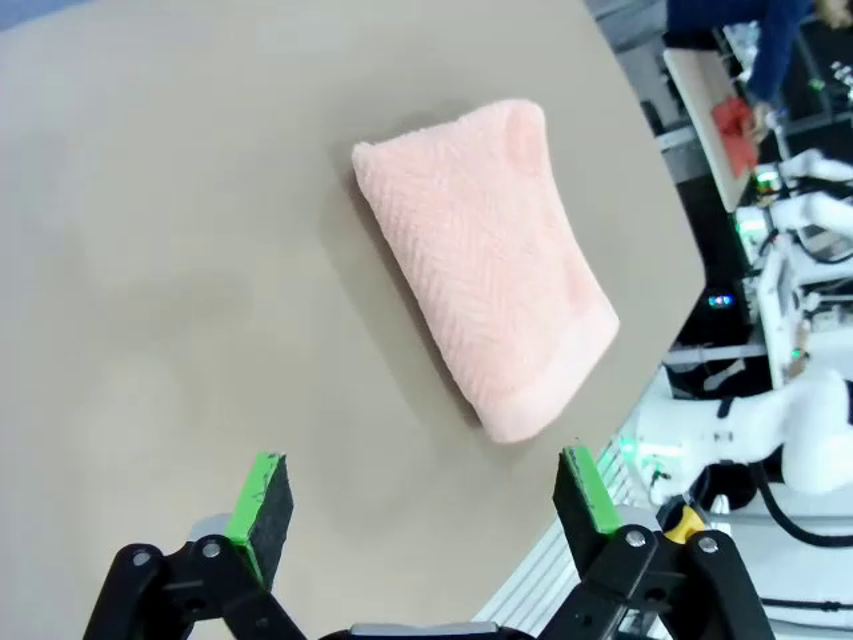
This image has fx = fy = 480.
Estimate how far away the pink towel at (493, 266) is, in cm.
38.1
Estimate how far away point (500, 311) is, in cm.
35.9
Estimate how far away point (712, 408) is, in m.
0.735
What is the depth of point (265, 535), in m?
0.119
